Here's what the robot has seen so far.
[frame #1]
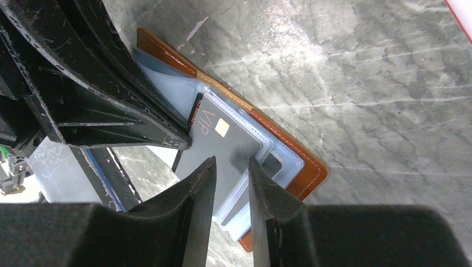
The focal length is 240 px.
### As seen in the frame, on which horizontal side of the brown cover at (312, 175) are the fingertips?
Left

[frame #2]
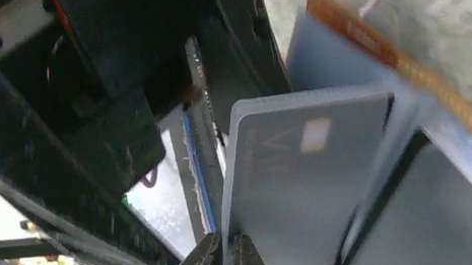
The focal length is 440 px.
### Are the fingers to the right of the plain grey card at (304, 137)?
No

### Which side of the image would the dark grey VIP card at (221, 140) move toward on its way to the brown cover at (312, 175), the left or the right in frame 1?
Right

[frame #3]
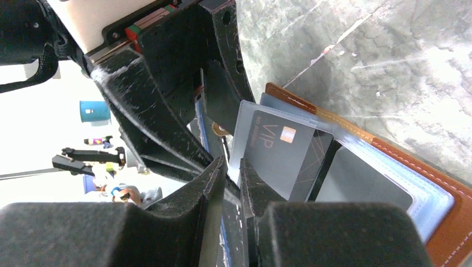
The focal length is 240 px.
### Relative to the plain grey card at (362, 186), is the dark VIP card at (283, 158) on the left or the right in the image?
Left

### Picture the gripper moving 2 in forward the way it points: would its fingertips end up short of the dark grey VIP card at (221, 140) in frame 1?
No

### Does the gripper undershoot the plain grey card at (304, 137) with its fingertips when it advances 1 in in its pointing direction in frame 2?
No

